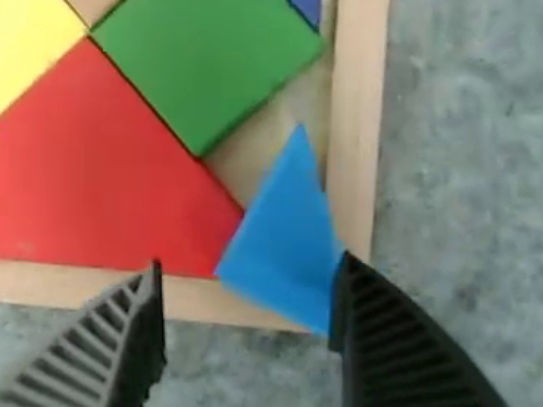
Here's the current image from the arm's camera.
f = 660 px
The scene depth at the square wooden tray at (361, 37) is fourteen centimetres.
The scene depth at the green square at (208, 37) is fifteen centimetres.
The scene depth at the small light-blue triangle at (281, 235) is fifteen centimetres.
The scene depth at the red triangle at (69, 177) is sixteen centimetres.
The scene depth at the surface at (375, 110) is fifteen centimetres.
The scene depth at the surface at (59, 144) is sixteen centimetres.
